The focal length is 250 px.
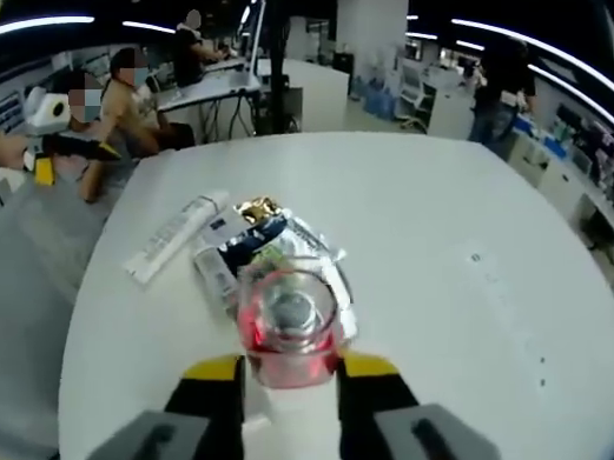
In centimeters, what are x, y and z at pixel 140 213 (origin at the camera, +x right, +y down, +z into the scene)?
(-28.9, -3.4, 36.3)

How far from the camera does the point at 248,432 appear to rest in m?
0.152

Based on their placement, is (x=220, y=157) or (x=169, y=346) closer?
(x=169, y=346)

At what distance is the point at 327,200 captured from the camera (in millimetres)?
397

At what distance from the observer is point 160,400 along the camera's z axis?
160 millimetres

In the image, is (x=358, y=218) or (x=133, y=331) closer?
(x=133, y=331)

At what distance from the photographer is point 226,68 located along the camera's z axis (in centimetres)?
113.5

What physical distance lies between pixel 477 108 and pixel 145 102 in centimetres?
249.9

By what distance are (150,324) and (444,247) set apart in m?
0.403

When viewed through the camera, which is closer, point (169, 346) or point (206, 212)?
point (169, 346)

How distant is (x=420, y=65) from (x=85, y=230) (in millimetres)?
3530

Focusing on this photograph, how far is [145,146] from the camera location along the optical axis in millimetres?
822

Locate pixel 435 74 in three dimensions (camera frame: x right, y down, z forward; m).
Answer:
(1.582, -1.910, 2.271)

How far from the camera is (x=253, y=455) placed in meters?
0.136

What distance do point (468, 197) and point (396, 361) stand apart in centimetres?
40.3

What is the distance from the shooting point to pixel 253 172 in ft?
1.508

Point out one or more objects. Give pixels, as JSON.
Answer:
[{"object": "white bottle", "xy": [292, 324]}]

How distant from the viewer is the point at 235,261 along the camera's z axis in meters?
0.290
